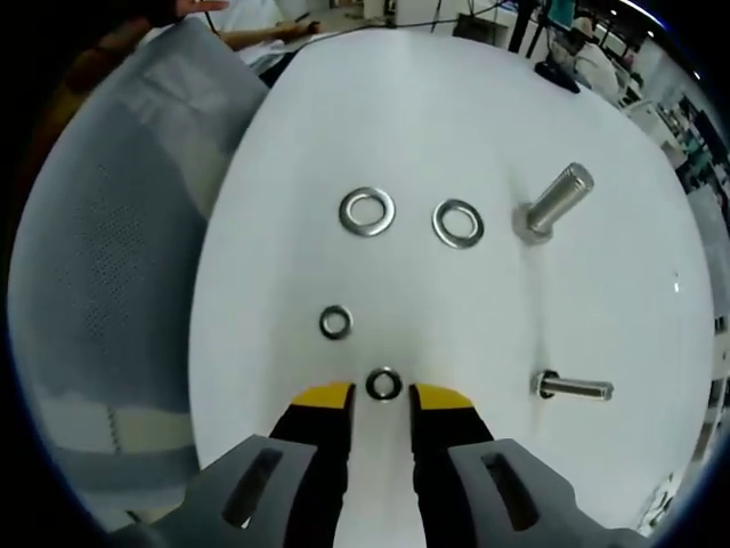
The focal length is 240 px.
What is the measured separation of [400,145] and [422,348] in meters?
0.148

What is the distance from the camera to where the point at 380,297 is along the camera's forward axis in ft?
0.448

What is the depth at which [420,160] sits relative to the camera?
0.536ft

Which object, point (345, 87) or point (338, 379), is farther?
point (345, 87)

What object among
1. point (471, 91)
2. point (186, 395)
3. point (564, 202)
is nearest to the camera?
point (564, 202)

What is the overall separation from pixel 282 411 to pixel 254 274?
8.7cm

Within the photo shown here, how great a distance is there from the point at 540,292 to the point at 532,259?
24 mm

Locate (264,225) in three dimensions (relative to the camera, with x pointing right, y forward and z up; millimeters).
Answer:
(-75, 151, 37)

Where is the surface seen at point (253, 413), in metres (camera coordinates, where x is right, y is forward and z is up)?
(-0.073, 0.118, -0.082)

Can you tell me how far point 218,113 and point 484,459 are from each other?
31.1 centimetres

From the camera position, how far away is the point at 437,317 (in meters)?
0.132

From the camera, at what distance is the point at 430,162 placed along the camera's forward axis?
0.534 ft

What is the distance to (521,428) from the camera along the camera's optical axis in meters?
0.111

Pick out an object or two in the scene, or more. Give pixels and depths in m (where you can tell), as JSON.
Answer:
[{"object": "large upright bolt", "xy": [556, 202], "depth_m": 0.106}, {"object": "small upright bolt", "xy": [576, 389]}, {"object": "mesh chair", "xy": [127, 263]}, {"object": "small washer", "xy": [382, 385], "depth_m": 0.123}]

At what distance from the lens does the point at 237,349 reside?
12.9 centimetres

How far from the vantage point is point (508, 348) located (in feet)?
0.413

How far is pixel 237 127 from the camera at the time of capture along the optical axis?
190 mm

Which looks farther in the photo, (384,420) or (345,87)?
(345,87)
